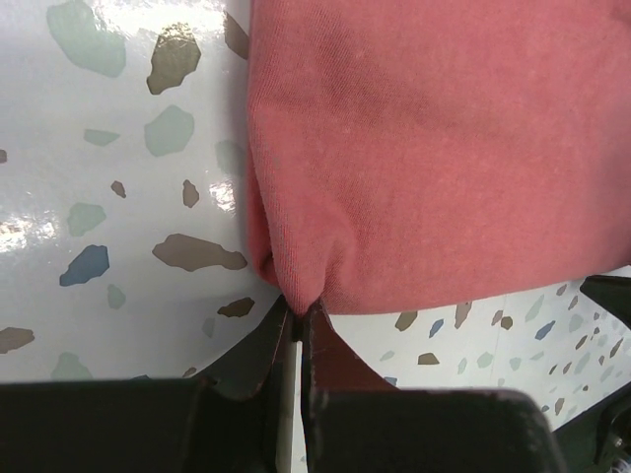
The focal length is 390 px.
Of the spot at pixel column 567, row 33 and the spot at pixel column 158, row 238, is the latter farther from the camera?
No

Would the spot at pixel column 56, row 97 be farther from the viewpoint than the spot at pixel column 607, row 257?
No

Please report the distance between the lens and the spot at pixel column 516, row 203. Give it in mm.
183

